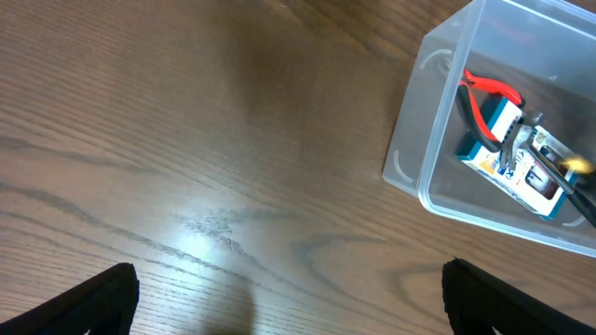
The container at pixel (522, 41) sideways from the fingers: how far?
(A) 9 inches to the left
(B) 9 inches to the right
(B) 9 inches to the right
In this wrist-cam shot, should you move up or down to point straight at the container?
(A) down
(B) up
(B) up
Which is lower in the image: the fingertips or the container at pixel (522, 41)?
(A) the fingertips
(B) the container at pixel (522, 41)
(A) the fingertips
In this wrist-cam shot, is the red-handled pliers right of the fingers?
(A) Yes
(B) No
(A) Yes
